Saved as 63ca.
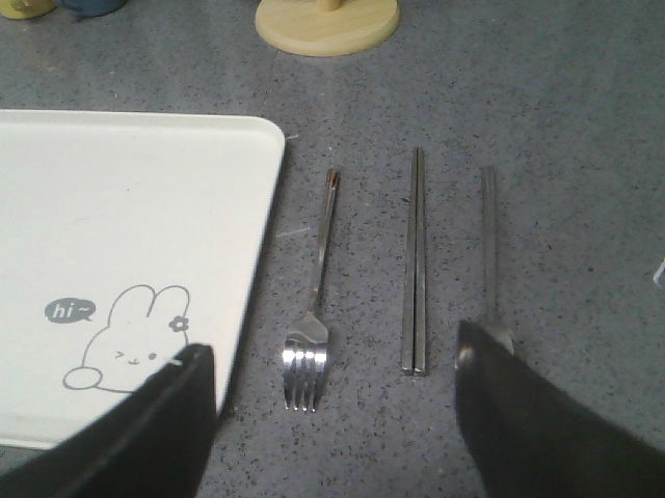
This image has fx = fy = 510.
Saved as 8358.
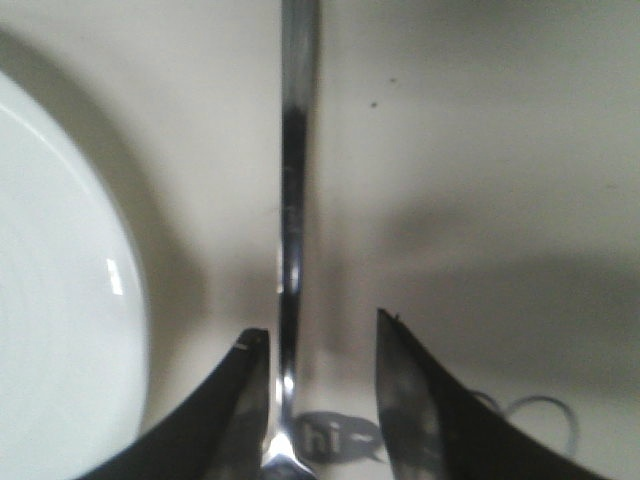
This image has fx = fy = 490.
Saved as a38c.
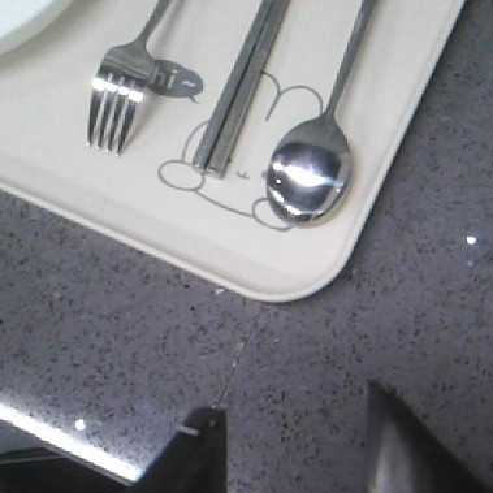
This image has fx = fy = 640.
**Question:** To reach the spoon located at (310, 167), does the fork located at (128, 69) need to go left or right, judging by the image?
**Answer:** right

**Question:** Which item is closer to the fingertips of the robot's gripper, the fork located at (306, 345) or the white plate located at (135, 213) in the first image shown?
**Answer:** fork

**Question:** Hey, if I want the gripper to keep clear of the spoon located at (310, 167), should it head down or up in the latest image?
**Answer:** down

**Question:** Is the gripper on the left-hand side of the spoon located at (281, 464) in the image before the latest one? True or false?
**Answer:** false

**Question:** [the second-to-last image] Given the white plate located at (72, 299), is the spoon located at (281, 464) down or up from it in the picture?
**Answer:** down

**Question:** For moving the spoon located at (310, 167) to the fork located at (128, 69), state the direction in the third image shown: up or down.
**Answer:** up

